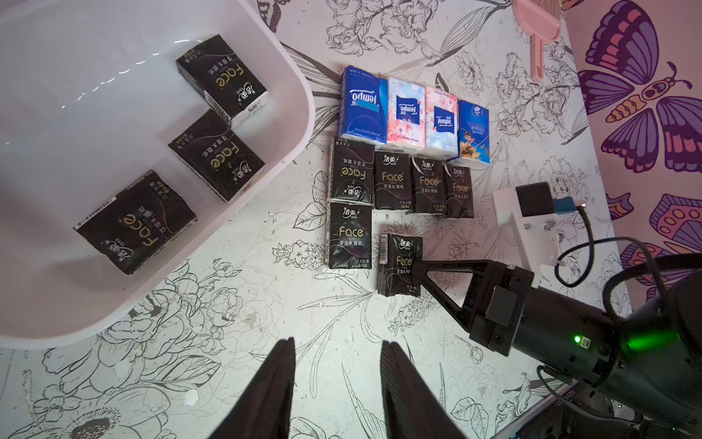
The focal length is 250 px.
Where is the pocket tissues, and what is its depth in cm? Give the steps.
Position in the image: (392, 180)
Endpoints: (393, 210), (394, 152)
Size in the image = sqrt((394 - 393)^2 + (210 - 152)^2) = 58 px
Actual size: about 6.1 cm
Depth = focal length * actual size / size in the image = 250 * 6.1 / 58 = 26.3 cm
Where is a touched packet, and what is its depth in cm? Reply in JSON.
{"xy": [399, 263], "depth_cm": 26.5}
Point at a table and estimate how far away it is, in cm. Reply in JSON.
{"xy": [341, 311], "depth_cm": 26.1}
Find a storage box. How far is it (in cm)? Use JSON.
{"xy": [75, 114], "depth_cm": 19.7}
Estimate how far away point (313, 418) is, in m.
0.24
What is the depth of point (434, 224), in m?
0.31
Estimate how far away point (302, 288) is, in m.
0.25
